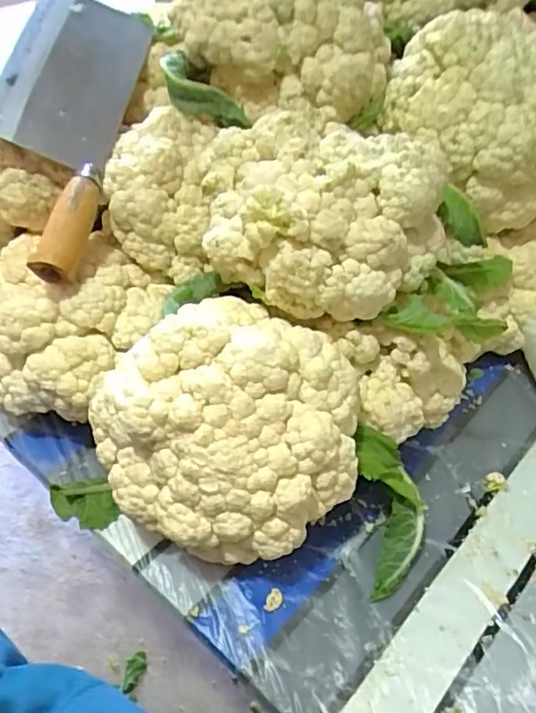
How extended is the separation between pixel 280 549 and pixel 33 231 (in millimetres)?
330

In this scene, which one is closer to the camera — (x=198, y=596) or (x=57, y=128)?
(x=198, y=596)

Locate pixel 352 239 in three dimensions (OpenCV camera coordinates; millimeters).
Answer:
(57, -78, 417)

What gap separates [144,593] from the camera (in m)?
0.829

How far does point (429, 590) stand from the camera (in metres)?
0.442

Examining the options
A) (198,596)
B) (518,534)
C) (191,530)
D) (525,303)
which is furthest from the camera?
(525,303)

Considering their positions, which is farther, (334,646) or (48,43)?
(48,43)

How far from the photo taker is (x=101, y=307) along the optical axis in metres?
0.453

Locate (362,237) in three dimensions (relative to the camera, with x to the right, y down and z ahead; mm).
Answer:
(63, -79, 415)

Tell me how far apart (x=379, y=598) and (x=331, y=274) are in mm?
241

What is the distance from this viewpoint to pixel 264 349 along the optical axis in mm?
382

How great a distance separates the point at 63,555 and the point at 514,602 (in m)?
0.641

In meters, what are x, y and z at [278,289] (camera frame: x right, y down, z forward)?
(0.007, -0.045, 0.418)

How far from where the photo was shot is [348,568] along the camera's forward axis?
450mm

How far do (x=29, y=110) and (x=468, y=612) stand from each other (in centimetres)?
52.0

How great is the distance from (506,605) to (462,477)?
114 mm

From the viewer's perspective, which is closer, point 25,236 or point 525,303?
point 25,236

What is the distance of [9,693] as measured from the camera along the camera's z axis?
26.9cm

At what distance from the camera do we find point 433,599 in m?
0.438

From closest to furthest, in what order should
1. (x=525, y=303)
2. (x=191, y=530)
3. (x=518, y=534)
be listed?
(x=191, y=530), (x=518, y=534), (x=525, y=303)

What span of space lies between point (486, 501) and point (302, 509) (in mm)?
199

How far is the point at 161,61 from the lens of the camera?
1.684 ft

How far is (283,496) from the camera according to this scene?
383 millimetres
